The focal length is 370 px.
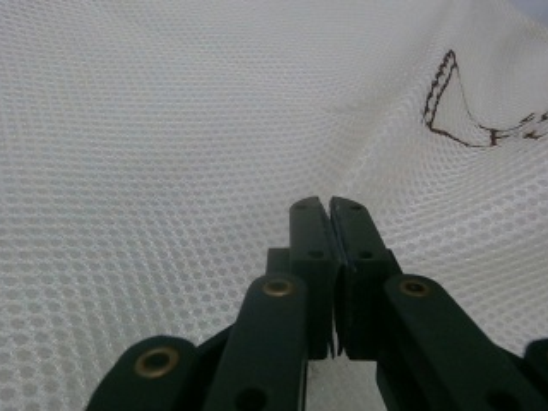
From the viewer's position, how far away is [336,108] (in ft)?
0.667

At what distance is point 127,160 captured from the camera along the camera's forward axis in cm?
15.8

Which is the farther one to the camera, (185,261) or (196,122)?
(196,122)

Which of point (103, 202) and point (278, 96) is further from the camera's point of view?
point (278, 96)

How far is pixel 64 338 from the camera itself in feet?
0.305

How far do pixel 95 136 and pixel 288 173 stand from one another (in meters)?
0.085

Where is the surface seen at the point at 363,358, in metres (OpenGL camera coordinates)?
(0.020, -0.034, -0.081)

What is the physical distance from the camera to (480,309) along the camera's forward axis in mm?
136

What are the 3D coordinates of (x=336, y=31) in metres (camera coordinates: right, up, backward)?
(0.040, 0.112, -0.237)

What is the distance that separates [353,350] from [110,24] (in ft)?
0.675

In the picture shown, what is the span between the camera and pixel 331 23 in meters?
0.241

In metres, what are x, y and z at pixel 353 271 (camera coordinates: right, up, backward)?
(0.017, -0.014, -0.079)

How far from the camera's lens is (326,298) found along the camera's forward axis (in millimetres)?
81

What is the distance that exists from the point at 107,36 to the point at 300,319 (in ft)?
0.634

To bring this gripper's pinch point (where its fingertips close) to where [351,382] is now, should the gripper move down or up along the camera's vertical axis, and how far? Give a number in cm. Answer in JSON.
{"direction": "down", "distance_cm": 4.0}

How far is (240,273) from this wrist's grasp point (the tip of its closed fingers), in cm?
3.2

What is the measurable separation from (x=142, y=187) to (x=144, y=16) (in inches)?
4.58

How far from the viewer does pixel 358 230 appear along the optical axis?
9.1cm

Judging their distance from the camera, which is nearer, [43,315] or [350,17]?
[43,315]

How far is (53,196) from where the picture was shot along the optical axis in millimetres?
131

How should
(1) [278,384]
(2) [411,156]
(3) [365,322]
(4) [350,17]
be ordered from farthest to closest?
(4) [350,17] → (2) [411,156] → (3) [365,322] → (1) [278,384]

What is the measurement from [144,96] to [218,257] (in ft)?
0.318

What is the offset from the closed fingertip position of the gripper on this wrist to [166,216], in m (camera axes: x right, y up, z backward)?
(-0.053, 0.003, -0.024)

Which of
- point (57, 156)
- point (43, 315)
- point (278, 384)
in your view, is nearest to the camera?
point (278, 384)

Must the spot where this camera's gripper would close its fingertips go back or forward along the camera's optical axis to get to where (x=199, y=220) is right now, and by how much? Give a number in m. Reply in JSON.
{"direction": "forward", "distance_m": 0.028}

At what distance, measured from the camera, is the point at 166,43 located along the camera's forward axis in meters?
0.204

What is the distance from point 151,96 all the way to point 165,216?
7.4 centimetres
